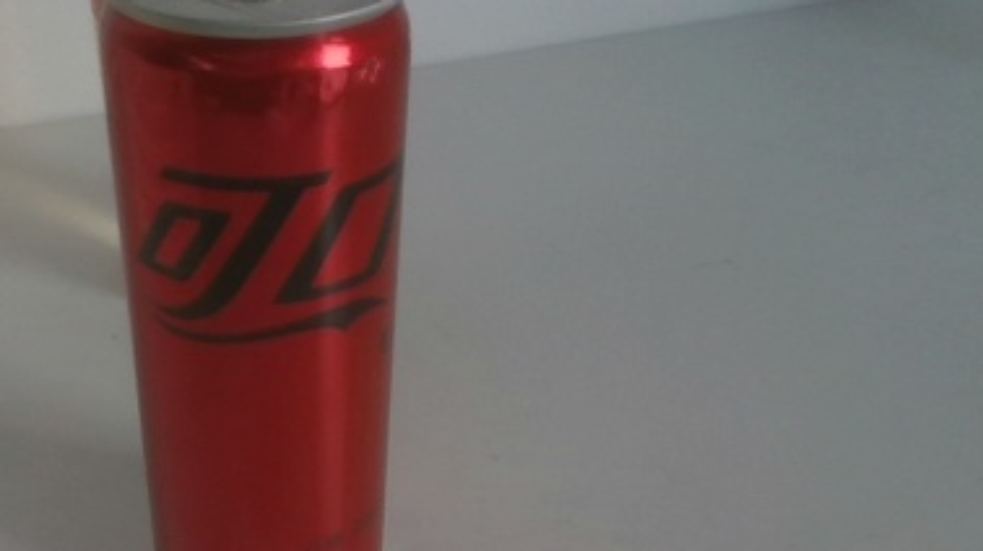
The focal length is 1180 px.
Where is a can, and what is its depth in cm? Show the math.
Pixel: (258, 292)
Opposite edges: (131, 298), (393, 298)
Apparent size = 393 - 131 = 262 px
Physical size ≈ 5.2 cm
Distance = focal length × physical size / apparent size = 1180 × 5.2 / 262 = 23.4 cm
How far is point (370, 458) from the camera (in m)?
0.267
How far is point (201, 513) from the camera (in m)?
0.257
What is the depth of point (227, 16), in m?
0.190
